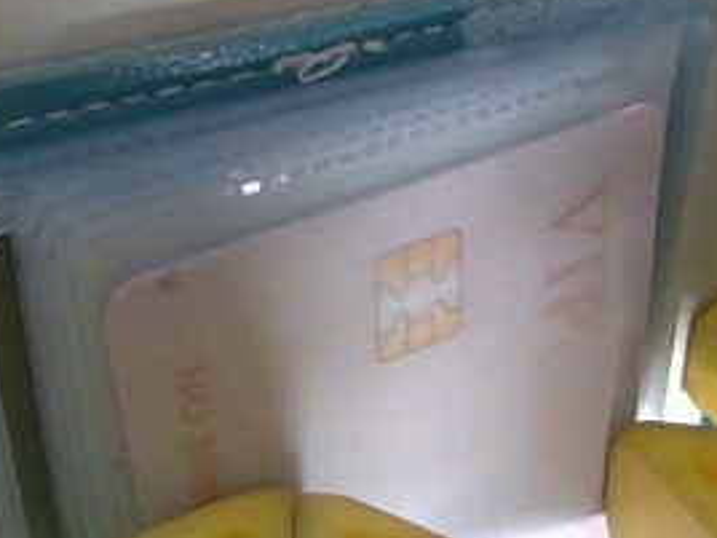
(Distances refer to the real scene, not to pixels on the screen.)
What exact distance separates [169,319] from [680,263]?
6.7cm

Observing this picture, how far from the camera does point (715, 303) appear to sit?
0.429 feet

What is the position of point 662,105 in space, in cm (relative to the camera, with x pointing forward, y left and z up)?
(10.3, -2.9, 1.6)

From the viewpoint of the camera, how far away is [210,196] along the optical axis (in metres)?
0.078

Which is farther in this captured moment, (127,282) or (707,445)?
(707,445)

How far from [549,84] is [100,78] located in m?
0.039

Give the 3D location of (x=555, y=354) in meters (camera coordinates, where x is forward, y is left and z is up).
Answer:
(0.106, -0.019, -0.008)

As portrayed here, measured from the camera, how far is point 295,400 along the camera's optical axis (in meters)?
0.089

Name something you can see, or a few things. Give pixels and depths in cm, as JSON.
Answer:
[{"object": "top credit card", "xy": [370, 341], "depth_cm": 9.1}]

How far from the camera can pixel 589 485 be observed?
0.392 feet

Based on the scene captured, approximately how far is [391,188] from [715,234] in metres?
0.055

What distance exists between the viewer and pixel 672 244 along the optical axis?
4.73 inches

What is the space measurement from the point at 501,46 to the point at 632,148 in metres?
0.017

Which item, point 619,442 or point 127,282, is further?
point 619,442

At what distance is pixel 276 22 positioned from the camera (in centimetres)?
8.4

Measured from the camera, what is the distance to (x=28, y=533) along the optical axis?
87 millimetres

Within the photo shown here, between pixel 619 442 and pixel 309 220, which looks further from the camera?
pixel 619 442

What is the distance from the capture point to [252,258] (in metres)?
0.081
